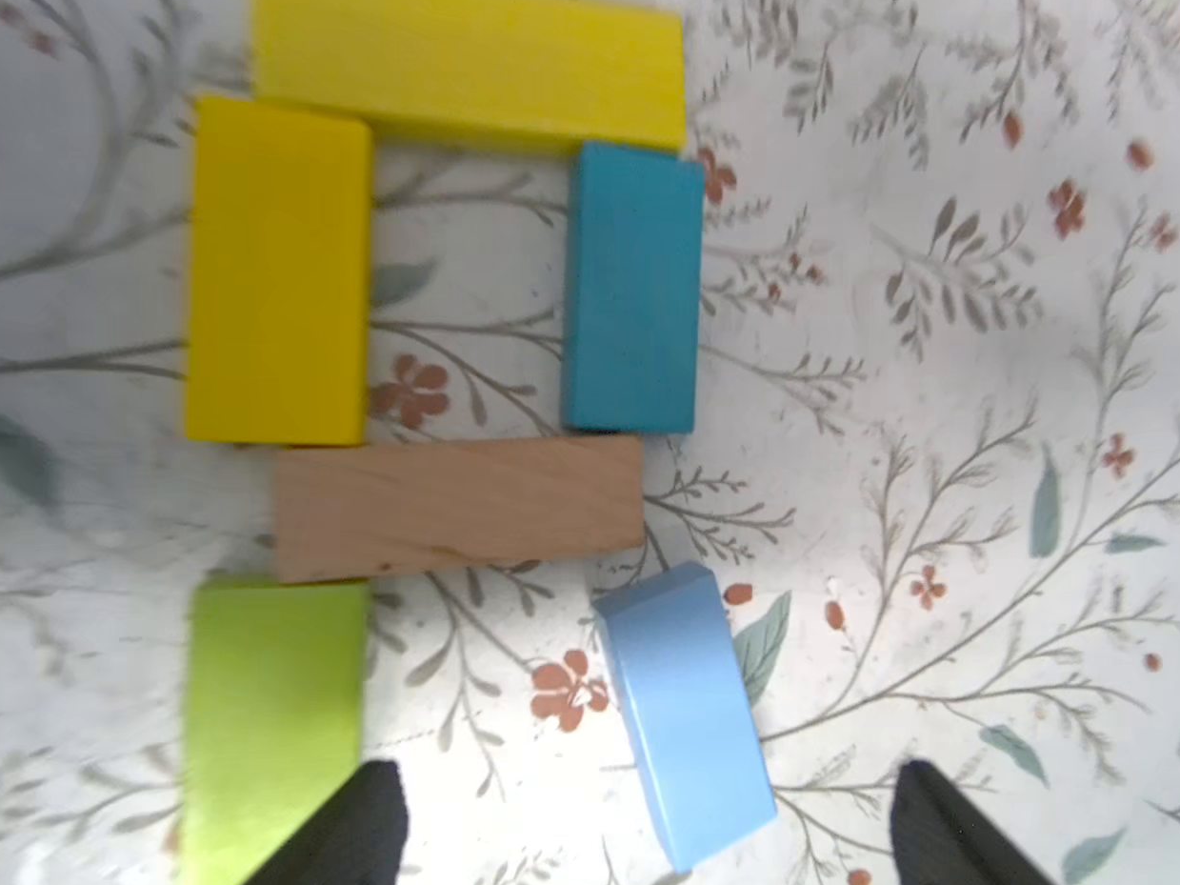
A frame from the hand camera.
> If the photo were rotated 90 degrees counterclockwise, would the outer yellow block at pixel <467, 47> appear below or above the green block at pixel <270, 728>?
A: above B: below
A
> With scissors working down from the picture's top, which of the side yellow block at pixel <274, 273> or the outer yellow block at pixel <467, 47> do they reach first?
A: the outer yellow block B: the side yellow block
A
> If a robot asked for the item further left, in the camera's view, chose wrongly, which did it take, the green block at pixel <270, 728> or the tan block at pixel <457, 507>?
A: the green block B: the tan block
B
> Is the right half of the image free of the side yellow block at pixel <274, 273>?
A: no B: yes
B
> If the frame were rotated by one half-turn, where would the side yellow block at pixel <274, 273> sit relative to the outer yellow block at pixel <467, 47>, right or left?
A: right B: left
A
